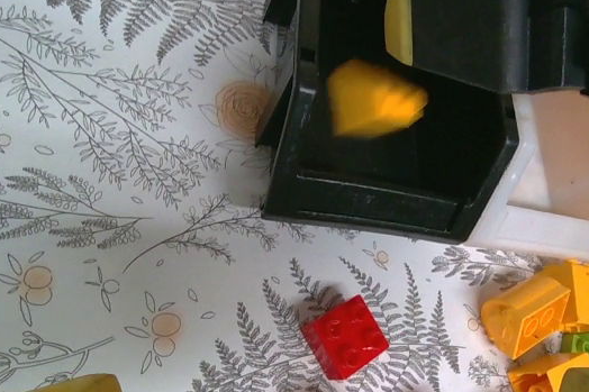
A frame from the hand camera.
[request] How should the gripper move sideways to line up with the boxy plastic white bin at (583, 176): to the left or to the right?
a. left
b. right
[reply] b.
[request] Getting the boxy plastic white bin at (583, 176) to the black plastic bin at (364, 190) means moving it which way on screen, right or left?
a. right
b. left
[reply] b.
